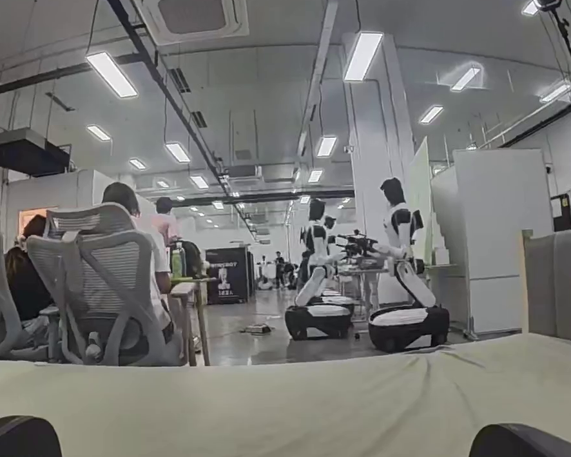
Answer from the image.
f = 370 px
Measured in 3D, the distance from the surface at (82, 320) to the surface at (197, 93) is 7.22m.
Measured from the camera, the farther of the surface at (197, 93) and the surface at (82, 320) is the surface at (197, 93).
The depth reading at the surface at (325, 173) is 8.27m.
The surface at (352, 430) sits 0.57m from the camera.
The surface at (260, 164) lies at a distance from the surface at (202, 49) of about 3.15m.
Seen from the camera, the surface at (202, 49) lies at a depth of 6.41m.
